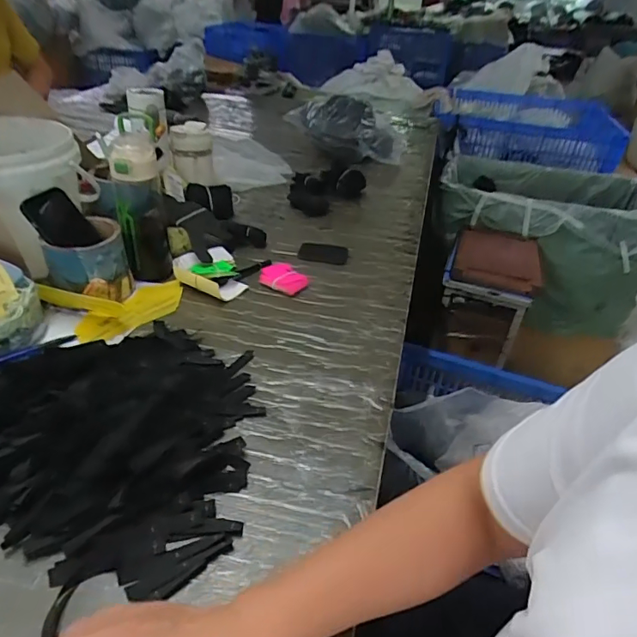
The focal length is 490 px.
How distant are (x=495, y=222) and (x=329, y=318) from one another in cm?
95.9

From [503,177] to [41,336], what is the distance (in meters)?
1.655

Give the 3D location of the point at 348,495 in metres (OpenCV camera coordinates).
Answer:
(0.030, 0.176, 0.483)

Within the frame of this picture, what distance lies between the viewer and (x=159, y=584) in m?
0.406

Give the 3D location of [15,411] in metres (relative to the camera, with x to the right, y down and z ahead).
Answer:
(-0.328, 0.101, 0.526)

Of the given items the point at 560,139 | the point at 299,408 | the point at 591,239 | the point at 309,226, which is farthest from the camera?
the point at 560,139

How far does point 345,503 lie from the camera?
47.6cm

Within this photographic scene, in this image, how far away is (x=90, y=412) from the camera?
525 mm

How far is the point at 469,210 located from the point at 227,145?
79.4 centimetres

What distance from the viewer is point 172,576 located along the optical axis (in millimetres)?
411

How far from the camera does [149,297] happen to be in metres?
0.721

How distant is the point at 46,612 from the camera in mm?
382

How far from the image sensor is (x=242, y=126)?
1535 millimetres

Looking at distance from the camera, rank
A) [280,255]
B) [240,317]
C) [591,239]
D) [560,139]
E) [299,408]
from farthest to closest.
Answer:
[560,139], [591,239], [280,255], [240,317], [299,408]

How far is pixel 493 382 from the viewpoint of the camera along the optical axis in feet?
3.107

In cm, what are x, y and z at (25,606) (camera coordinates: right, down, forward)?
(-23.3, 22.9, 38.7)

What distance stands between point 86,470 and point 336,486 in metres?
0.244

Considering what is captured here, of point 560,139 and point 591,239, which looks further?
point 560,139

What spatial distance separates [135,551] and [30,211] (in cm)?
57.8

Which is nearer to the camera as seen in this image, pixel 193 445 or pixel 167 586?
pixel 167 586

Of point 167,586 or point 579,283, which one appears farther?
point 579,283

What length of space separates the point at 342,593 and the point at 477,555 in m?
0.108

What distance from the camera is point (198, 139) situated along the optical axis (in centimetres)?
94.2
